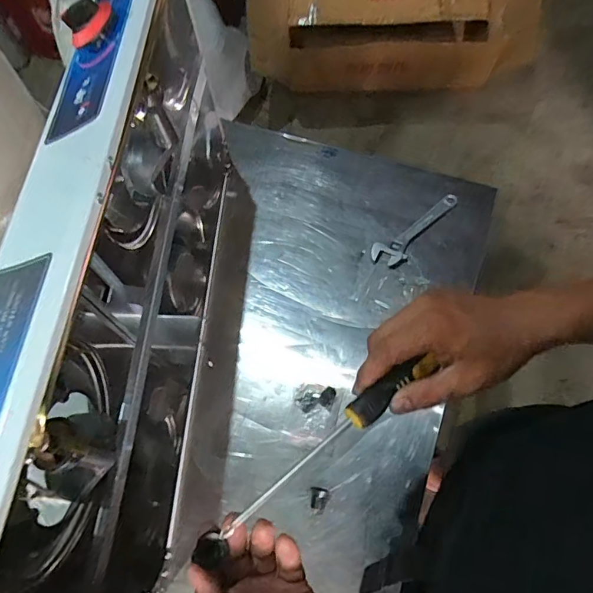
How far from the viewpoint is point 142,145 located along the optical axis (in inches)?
25.80

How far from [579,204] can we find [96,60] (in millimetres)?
1678

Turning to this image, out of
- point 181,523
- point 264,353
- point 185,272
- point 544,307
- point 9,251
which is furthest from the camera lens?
point 185,272

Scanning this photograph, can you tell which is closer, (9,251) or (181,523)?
(9,251)

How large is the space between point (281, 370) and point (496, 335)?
0.427m

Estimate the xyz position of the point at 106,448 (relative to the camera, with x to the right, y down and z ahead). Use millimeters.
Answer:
(-194, 155, 477)

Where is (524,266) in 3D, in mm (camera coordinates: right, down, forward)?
(810, -106, 1661)

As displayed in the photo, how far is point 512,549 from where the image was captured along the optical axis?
1.218ft

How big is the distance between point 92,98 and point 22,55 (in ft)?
6.953

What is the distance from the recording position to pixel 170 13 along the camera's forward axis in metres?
0.789

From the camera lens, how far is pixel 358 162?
890mm

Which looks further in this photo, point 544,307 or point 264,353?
point 264,353

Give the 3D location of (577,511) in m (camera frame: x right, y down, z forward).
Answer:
(0.218, 0.167, 0.363)

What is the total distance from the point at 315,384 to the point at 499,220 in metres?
1.281

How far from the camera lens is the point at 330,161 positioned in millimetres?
893

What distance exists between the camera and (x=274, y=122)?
2069 millimetres

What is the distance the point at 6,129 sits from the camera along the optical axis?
111.0 cm

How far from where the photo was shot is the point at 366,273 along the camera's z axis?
2.558ft

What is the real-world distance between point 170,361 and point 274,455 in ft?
1.023

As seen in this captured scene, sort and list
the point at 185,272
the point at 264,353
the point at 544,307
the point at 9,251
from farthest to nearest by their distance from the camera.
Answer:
the point at 185,272
the point at 264,353
the point at 9,251
the point at 544,307

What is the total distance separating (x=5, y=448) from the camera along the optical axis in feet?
1.034

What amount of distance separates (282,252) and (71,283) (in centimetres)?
46.9

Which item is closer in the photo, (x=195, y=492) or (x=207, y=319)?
(x=195, y=492)
